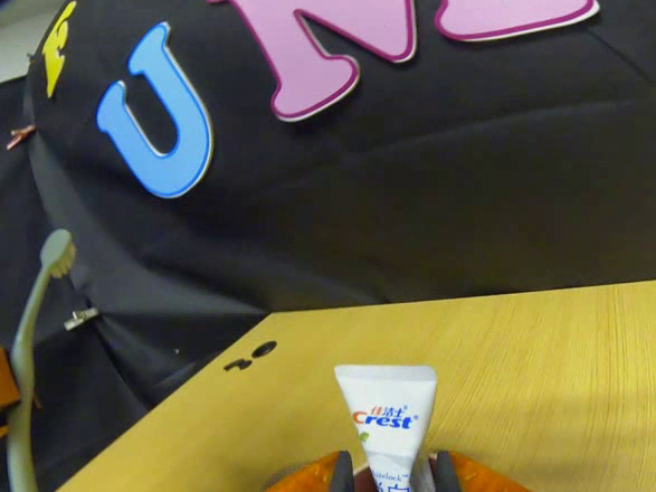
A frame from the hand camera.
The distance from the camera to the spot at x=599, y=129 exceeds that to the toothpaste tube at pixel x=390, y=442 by 133 millimetres.
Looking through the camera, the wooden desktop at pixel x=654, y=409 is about 144 millimetres away.
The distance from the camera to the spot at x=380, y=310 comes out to 542 millimetres.
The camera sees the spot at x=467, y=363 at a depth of 317 millimetres.
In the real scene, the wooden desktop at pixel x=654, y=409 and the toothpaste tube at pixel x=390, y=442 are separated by 212 millimetres, point to point.
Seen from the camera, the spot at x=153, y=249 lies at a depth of 749 millimetres.
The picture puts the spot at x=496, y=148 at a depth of 305 millimetres.
